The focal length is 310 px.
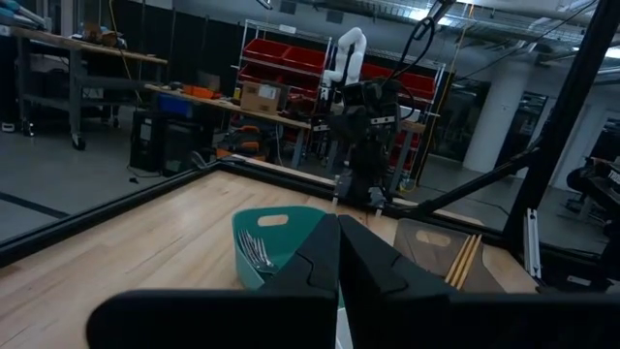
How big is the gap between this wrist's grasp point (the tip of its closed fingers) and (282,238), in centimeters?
37.2

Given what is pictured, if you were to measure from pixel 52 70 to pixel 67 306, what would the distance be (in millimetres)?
4104

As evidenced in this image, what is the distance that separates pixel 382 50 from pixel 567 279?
4272mm

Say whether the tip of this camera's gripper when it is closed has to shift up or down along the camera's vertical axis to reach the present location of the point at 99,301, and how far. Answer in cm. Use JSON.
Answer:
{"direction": "down", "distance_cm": 10.9}

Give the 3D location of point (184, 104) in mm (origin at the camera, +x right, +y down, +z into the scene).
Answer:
(-1317, -756, 3229)

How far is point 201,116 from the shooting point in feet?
10.568

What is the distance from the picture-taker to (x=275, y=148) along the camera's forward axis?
3206 millimetres

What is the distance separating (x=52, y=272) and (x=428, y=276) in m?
0.425

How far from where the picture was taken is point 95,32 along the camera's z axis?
134.11 inches

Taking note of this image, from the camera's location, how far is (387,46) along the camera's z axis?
4.416 meters

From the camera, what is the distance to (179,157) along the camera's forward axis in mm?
2989

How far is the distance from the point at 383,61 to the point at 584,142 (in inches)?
125.16

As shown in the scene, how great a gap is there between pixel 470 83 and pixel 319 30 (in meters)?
2.341

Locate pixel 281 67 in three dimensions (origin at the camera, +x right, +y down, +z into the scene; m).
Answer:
(-0.357, -1.282, 3.654)

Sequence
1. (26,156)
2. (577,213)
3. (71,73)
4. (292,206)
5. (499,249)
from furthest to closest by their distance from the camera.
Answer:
(577,213) > (71,73) > (26,156) > (499,249) > (292,206)

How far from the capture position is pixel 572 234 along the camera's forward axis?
11.489 feet

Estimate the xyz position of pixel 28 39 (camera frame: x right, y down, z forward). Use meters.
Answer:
(-2.816, -1.372, 3.091)

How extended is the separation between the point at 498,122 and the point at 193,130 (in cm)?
422.0

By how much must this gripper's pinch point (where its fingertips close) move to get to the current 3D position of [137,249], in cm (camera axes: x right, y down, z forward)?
(-24.4, 7.7, 30.7)

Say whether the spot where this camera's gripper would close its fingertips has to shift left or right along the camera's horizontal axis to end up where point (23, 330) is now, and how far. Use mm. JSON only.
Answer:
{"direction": "left", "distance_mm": 262}

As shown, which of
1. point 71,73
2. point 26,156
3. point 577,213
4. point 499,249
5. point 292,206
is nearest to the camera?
point 292,206

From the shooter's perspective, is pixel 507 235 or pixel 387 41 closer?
pixel 507 235

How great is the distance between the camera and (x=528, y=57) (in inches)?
173.38

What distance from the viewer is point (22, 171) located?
240.3 centimetres

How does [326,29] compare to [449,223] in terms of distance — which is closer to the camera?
[449,223]

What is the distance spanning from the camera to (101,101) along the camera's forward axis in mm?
3488
